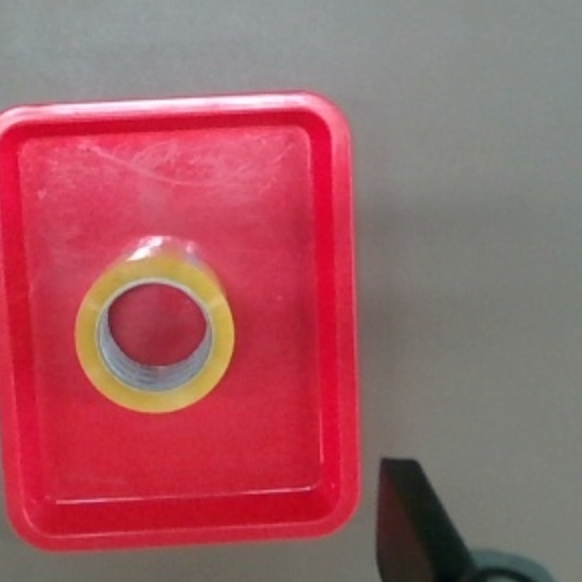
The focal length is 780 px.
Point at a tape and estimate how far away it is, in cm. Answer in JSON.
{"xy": [139, 387], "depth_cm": 54.6}
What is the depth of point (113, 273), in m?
0.535
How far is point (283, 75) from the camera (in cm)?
57.1
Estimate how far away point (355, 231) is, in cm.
58.4
